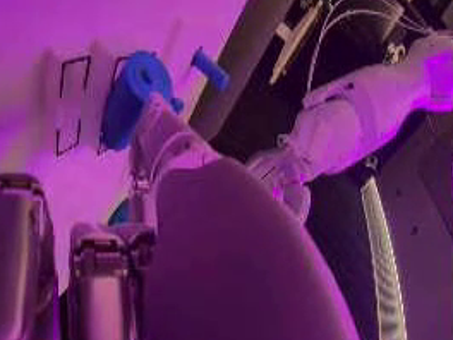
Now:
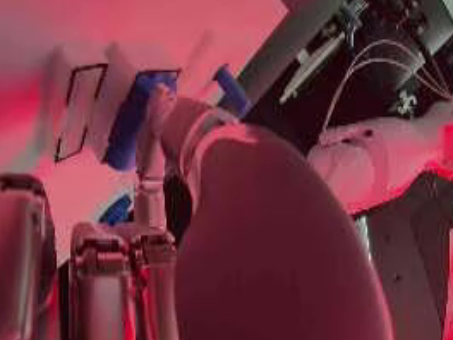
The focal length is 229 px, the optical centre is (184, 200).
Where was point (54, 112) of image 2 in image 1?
[50, 107]
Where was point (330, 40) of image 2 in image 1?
[309, 10]
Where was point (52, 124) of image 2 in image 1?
[50, 119]
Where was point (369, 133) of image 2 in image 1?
[351, 85]
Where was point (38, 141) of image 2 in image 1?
[40, 136]
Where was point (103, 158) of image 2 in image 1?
[99, 150]
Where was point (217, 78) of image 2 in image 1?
[195, 62]
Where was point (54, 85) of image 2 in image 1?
[48, 83]
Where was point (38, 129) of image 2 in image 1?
[39, 125]
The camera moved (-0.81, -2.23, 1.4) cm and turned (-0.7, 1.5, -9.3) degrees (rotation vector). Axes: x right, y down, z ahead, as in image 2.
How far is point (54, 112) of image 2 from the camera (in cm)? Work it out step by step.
In image 1: (50, 107)
Lens distortion: too large to triangulate
Depth by eye ≈ 10.2 cm
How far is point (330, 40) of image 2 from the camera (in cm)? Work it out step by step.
In image 1: (309, 10)
Lens distortion: too large to triangulate
Depth by eye ≈ 115.8 cm
